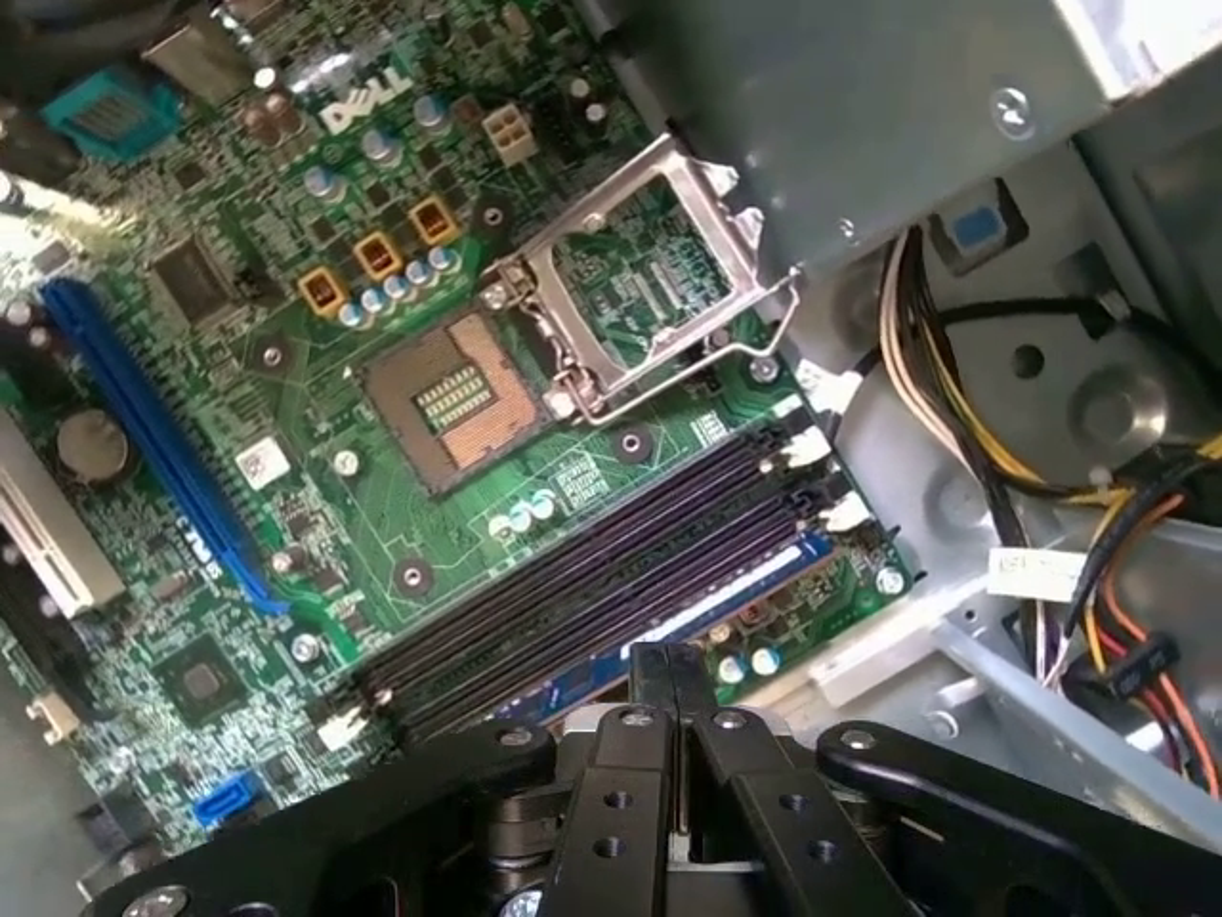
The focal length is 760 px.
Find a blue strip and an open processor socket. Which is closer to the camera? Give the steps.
Blue strip: at (697, 612), depth: about 19.4 cm
Open processor socket: at (449, 390), depth: about 21.5 cm
Compare the depths: 19.4 < 21.5
Closer to the camera: blue strip
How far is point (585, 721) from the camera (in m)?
0.12
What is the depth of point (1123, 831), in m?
0.08
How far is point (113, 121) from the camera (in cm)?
19.6
